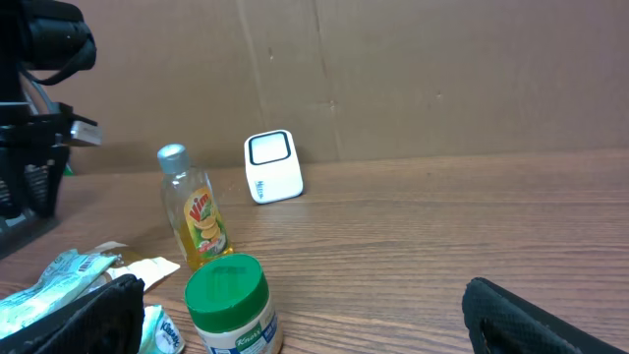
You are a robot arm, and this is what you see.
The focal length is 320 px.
* **camera-to-point at (x=55, y=266) distance (cm):** 39
* **the point at (x=55, y=266) to the point at (x=348, y=80) dist (cm):** 51
* **the point at (x=25, y=239) camera depth (cm):** 57
* **dist the point at (x=139, y=35) to the point at (x=25, y=239) (cm):** 45
* **lens-to-point at (x=348, y=80) distance (cm):** 58
* **the point at (x=582, y=186) farther than the point at (x=123, y=340) by (cm):** 35
* **estimated 3D distance, the point at (x=123, y=340) to the point at (x=590, y=85) (cm):** 63
* **larger camera distance the point at (x=139, y=35) or the point at (x=590, y=85):** point at (x=139, y=35)
